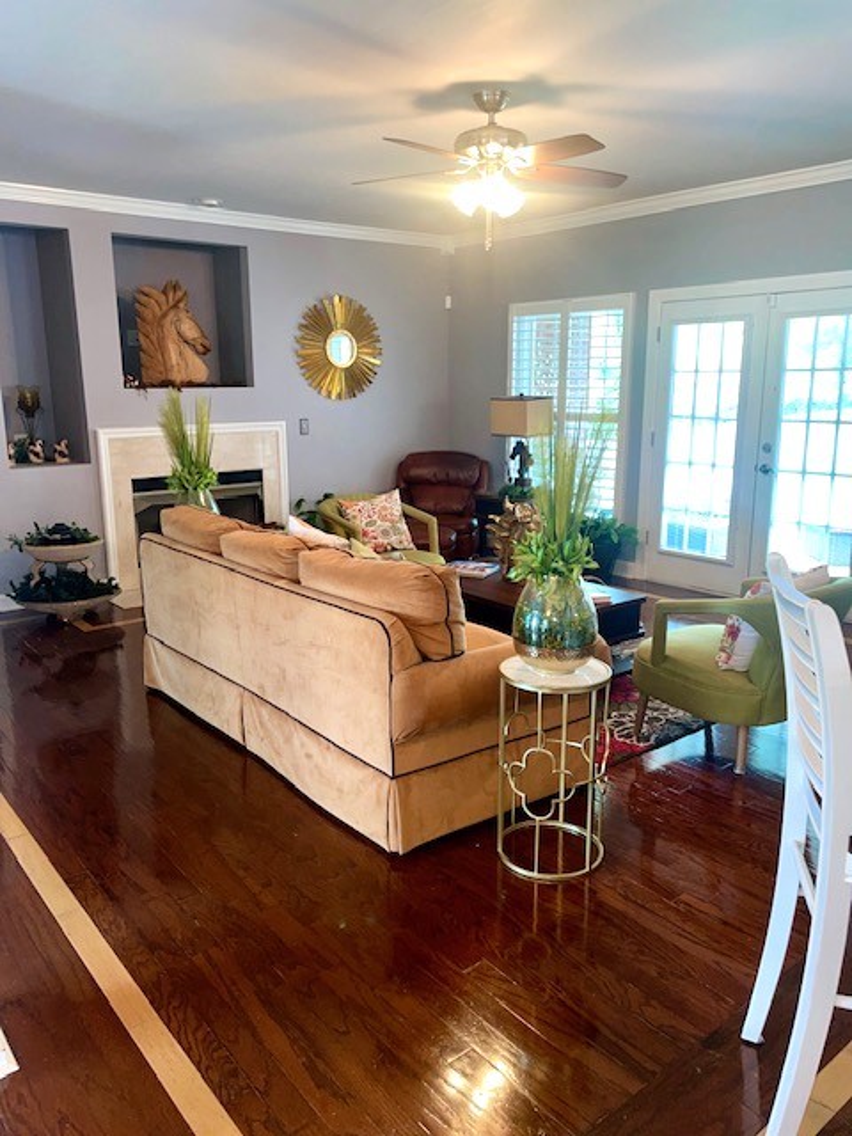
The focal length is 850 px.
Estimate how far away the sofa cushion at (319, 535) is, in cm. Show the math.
Edge pixels: (287, 521), (349, 549)
Actual span ~ 31.6 cm
Span in pixels = sqrt((349 - 287)**2 + (549 - 521)**2) = 68 px
Distance from the camera = focal length * actual span / span in pixels = 850 * 31.6 / 68 = 395.0 cm
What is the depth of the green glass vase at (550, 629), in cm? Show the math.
Edge pixels: (555, 575), (555, 672)
Actual span ~ 28.9 cm
Span in pixels = 672 - 575 = 97 px
Distance from the camera = focal length * actual span / span in pixels = 850 * 28.9 / 97 = 253.2 cm
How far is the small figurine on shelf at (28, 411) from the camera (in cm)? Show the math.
Edge pixels: (31, 386), (31, 443)
Actual span ~ 38.7 cm
Span in pixels = 443 - 386 = 57 px
Distance from the camera = focal length * actual span / span in pixels = 850 * 38.7 / 57 = 577.1 cm
